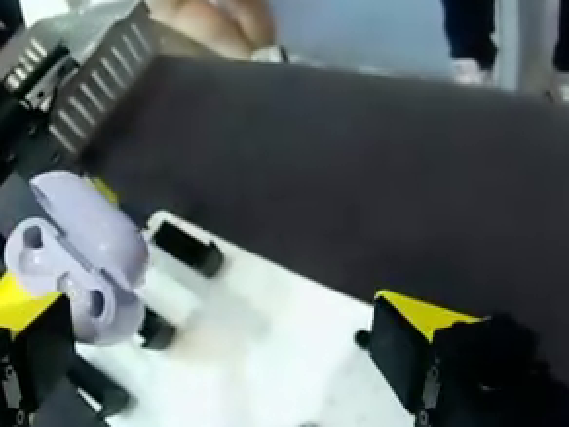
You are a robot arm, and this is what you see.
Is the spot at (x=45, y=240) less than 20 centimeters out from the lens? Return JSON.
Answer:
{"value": true}
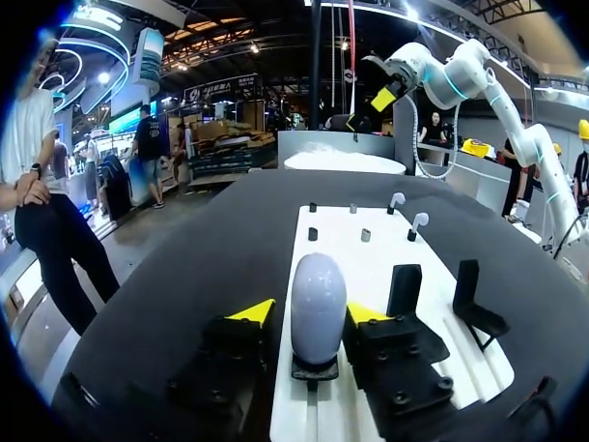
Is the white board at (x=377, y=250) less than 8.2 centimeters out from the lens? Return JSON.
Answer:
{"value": false}
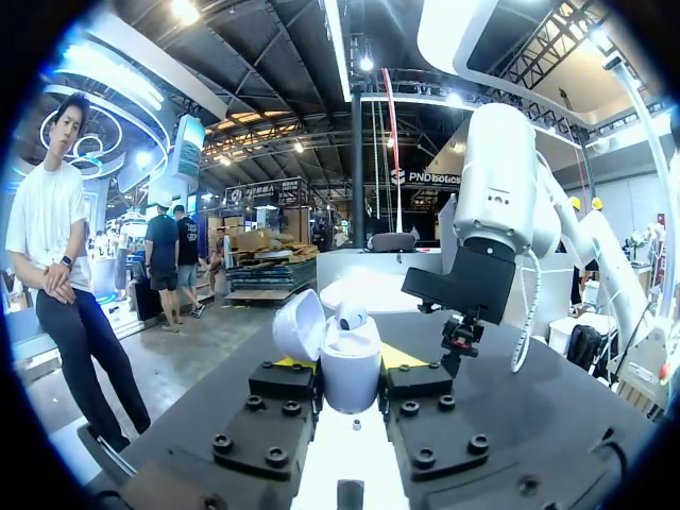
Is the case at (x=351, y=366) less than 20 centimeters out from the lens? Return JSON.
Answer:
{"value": true}
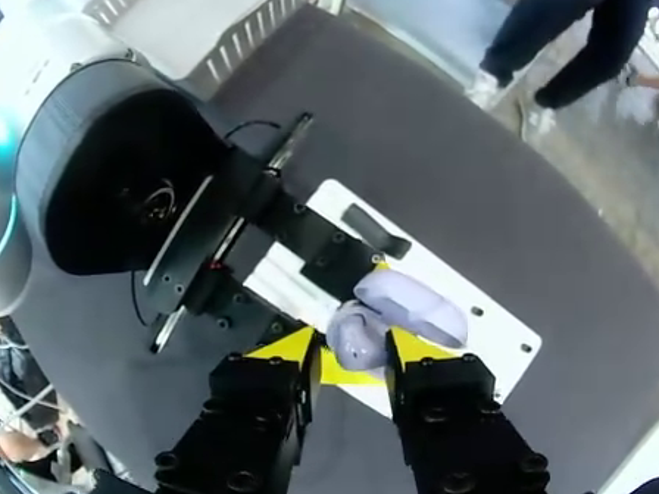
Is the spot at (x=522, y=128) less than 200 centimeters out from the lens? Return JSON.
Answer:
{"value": true}
